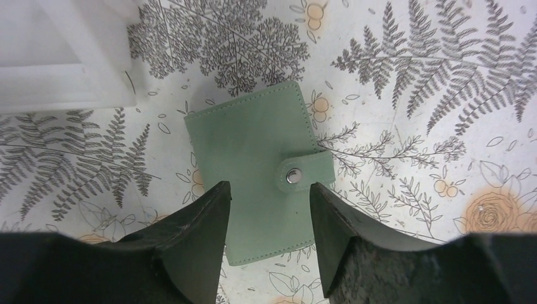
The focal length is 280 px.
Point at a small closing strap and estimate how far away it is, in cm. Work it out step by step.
Position in the image: (314, 164)
Edge pixels: (275, 179), (333, 166)
Span in pixels = sqrt((333 - 275)^2 + (179 - 166)^2) = 59 px
Real span: about 3.8 cm
Depth = focal length * real span / span in pixels = 280 * 3.8 / 59 = 18.0 cm
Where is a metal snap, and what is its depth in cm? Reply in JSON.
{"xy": [293, 177], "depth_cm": 17.1}
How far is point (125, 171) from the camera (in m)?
0.185
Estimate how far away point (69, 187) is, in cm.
18.5
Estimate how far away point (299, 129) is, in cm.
17.1
